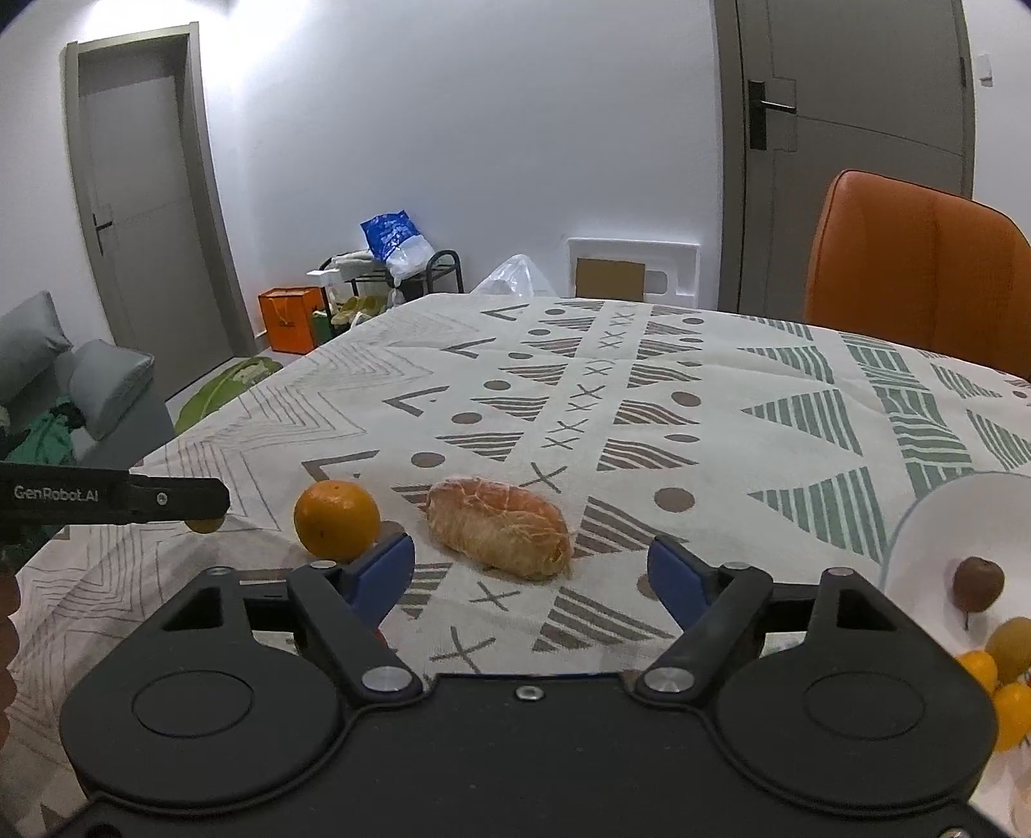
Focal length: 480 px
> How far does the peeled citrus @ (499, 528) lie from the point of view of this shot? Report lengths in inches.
The estimated depth of the peeled citrus @ (499, 528) from the camera is 7.7 in.
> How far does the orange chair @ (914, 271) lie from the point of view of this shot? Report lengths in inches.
The estimated depth of the orange chair @ (914, 271) from the camera is 18.9 in.
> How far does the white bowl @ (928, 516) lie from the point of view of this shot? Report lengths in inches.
The estimated depth of the white bowl @ (928, 516) from the camera is 5.5 in.
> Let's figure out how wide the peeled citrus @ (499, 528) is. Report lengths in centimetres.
The estimated width of the peeled citrus @ (499, 528) is 3.6 cm.
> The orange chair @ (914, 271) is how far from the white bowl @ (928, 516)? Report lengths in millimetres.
The white bowl @ (928, 516) and the orange chair @ (914, 271) sit about 563 mm from each other.
